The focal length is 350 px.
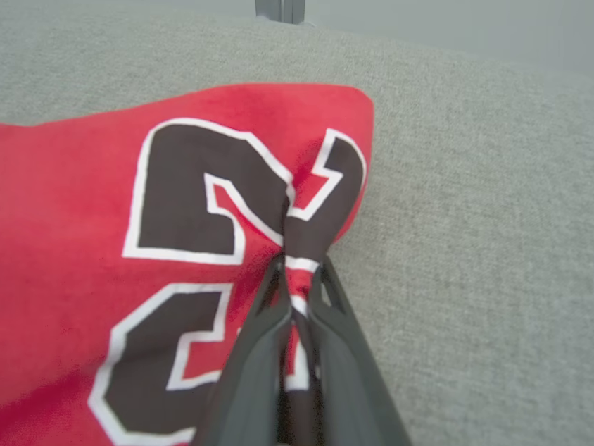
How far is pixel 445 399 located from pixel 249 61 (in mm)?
189

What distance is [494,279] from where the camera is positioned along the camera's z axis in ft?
0.41

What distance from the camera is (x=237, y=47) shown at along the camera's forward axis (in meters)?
0.21

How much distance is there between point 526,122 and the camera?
18.5cm

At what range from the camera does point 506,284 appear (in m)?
0.12

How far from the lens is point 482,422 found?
0.10m

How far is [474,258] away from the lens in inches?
5.03

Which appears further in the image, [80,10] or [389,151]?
[80,10]

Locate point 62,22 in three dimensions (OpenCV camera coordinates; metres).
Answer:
(-0.154, -0.132, 0.222)

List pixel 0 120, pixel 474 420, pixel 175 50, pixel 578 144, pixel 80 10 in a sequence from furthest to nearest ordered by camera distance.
pixel 80 10
pixel 175 50
pixel 578 144
pixel 0 120
pixel 474 420

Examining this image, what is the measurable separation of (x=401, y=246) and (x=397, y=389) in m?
0.05

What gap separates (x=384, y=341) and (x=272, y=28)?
0.696ft

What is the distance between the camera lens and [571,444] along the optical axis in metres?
0.09

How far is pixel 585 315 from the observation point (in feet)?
0.39

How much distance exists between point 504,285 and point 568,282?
2.5 centimetres

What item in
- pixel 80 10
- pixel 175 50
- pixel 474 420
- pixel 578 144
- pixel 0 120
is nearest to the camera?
pixel 474 420

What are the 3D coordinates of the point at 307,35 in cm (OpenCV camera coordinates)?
(0.7, -12.2, 23.0)

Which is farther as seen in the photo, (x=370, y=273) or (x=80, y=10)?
(x=80, y=10)

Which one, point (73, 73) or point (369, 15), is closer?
point (73, 73)

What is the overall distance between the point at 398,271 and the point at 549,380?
0.05m

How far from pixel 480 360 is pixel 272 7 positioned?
1.823ft

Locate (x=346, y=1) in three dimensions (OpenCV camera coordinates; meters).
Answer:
(0.069, -0.306, 0.486)

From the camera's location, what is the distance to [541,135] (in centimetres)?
17.8
